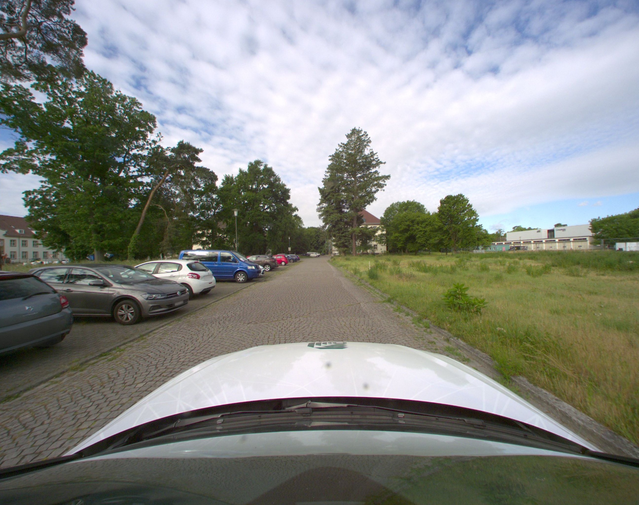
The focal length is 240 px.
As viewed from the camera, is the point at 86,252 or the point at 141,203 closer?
the point at 141,203

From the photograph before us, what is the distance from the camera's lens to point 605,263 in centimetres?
1226

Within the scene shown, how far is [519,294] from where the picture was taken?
7.00 meters

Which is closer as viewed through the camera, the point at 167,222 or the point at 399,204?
the point at 167,222

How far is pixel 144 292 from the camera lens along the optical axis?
5.88 m

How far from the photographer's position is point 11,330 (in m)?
3.44

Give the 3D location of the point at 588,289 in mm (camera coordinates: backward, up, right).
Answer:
(-7788, -1223, 8600)

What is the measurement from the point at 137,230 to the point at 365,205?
146ft

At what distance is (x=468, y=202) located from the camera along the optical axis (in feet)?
137

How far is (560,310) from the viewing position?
541 cm

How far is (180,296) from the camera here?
6.66m

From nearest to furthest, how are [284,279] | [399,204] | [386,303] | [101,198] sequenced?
1. [386,303]
2. [284,279]
3. [101,198]
4. [399,204]

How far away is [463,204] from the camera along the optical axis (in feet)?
138

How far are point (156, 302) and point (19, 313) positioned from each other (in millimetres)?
2408

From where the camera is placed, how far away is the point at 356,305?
690cm

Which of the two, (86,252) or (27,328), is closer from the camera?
(27,328)

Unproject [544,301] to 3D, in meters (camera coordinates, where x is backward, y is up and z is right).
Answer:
(-6.15, -1.28, 5.68)

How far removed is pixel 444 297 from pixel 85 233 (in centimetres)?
4473

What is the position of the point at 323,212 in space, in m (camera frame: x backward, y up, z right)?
(-54.50, 8.62, -0.16)

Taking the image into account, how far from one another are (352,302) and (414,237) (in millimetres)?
57260

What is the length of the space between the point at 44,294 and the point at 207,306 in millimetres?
4161

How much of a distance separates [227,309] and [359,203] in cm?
4592

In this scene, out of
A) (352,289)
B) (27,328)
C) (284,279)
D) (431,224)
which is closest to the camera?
(27,328)
